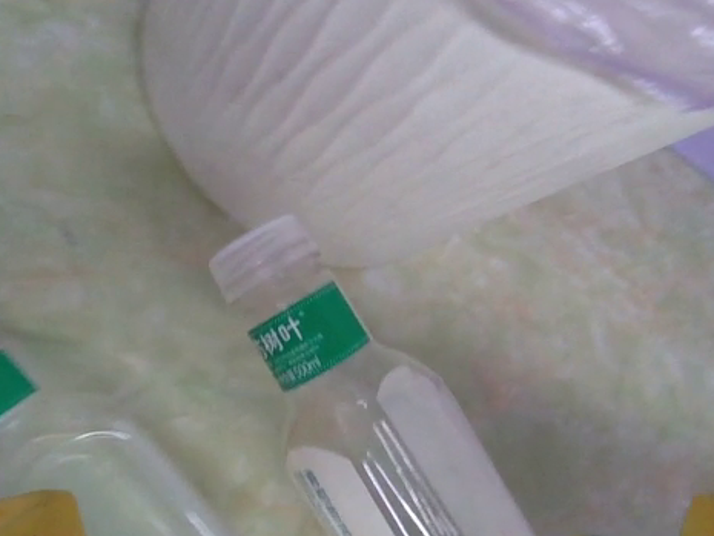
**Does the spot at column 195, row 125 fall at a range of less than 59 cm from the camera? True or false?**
true

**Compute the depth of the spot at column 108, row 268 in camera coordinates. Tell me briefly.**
It's roughly 28.0 cm from the lens.

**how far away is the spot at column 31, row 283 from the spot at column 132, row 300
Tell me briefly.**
roughly 4.2 cm

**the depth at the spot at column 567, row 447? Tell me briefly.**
Depth: 42.7 cm.

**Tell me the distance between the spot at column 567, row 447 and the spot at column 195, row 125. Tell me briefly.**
Close to 33.1 cm.

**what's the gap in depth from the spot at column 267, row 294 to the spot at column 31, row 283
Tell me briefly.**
Depth difference is 4.3 cm.

